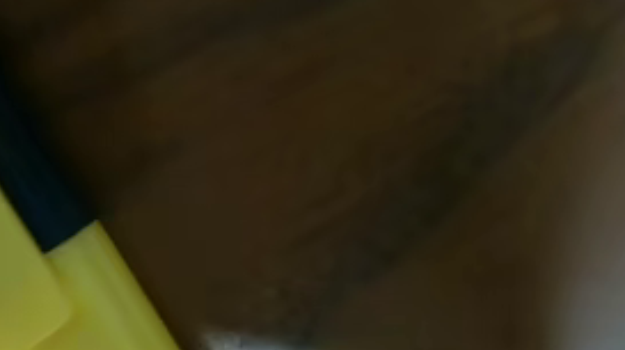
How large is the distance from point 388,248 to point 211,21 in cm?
3.9

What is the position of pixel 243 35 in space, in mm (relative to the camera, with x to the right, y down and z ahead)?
(-9, -18, 100)

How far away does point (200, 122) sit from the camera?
10.3 centimetres

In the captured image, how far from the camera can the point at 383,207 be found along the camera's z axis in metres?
0.105

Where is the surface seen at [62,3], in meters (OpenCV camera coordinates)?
(-0.034, -0.023, 0.100)

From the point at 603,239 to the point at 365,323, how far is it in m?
0.035

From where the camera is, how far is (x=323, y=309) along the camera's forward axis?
0.108 meters

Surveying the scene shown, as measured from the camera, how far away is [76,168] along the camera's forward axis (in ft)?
0.341

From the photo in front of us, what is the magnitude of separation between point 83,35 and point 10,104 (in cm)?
1.4

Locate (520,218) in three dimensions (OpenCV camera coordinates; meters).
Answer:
(0.028, 0.006, 0.105)

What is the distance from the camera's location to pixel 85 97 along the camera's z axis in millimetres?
102

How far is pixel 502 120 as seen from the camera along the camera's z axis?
10.3cm

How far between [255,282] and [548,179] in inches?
1.68

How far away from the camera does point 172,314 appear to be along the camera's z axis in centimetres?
10.9

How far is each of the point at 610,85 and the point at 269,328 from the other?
5.7 centimetres

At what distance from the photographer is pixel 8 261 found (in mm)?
91

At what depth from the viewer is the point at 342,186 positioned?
0.105m
